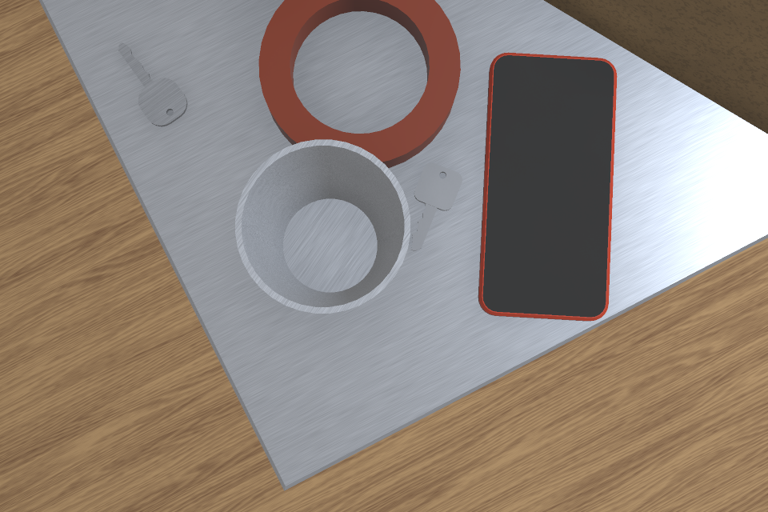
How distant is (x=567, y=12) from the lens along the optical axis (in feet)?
2.02

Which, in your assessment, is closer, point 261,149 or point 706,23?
point 706,23

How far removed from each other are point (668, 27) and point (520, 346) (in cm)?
18.7

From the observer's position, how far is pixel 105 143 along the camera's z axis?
1347 millimetres

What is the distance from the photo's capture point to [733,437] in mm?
1320

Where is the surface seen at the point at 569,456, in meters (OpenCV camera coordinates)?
(0.225, 0.244, 1.316)

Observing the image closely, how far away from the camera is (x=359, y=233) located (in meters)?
0.60

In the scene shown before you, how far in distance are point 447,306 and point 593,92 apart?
14.5cm

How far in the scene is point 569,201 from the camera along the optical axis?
0.60 metres

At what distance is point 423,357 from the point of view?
59.7 cm

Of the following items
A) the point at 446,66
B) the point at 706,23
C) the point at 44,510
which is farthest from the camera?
the point at 44,510

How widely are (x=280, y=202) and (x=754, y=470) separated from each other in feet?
3.12

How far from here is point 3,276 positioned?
133.0 cm

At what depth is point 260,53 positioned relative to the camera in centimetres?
58.8

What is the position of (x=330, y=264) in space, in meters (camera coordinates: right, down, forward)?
(-0.030, 0.005, 0.598)

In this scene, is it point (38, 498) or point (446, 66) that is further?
point (38, 498)

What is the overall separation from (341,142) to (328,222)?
0.302 ft

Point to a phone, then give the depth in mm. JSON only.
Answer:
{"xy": [548, 187], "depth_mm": 599}
